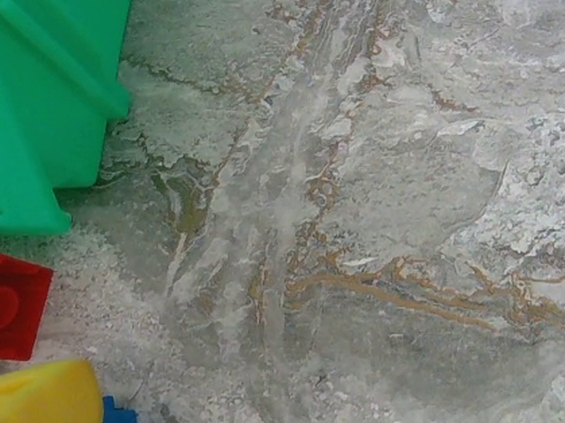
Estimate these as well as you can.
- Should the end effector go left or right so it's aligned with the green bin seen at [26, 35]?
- Left, that's it.
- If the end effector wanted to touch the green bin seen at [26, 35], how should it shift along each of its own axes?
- Move 9.2 centimetres to the left, 4.7 centimetres up and 8.2 centimetres forward.
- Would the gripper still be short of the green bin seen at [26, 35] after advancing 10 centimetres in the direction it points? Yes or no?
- No
